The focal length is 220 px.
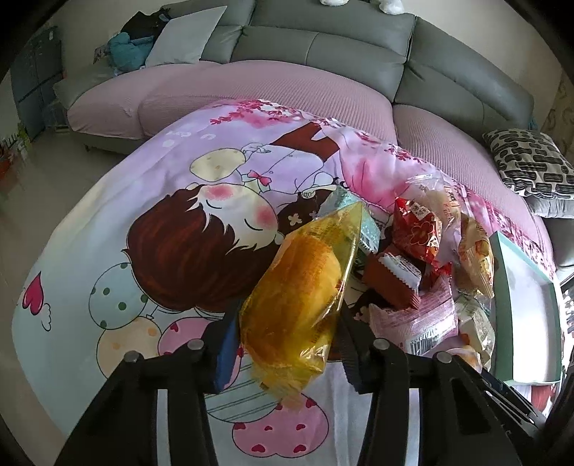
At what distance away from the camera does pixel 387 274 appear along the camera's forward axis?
0.15 m

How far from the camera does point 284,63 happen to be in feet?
2.39

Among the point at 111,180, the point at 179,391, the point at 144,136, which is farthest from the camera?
the point at 144,136

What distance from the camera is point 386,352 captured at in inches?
2.60

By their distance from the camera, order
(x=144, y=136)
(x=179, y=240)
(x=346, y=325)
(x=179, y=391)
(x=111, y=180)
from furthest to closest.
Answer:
(x=144, y=136)
(x=111, y=180)
(x=179, y=240)
(x=346, y=325)
(x=179, y=391)

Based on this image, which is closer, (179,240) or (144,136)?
(179,240)

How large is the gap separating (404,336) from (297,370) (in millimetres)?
92

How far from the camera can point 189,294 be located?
0.16m

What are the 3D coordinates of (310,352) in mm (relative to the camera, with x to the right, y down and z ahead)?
(11, 57, 94)

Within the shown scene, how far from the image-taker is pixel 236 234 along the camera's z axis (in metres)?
0.20

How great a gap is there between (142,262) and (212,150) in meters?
0.17

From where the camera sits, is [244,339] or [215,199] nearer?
[244,339]

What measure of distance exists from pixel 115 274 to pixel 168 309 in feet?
0.21

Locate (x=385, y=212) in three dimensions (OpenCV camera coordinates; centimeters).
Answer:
(11.9, -2.6, 24.9)

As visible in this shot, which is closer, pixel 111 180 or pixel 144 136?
pixel 111 180

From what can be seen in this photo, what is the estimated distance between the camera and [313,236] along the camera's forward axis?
11.6 cm

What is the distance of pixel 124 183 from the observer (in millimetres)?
213

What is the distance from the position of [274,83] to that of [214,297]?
607 millimetres

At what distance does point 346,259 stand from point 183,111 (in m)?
0.61

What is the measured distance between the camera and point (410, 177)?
1.008 feet

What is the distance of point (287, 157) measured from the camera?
26.9 cm

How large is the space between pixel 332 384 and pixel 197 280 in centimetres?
13.4

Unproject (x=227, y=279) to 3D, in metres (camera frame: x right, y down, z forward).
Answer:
(-0.048, 0.038, 0.173)
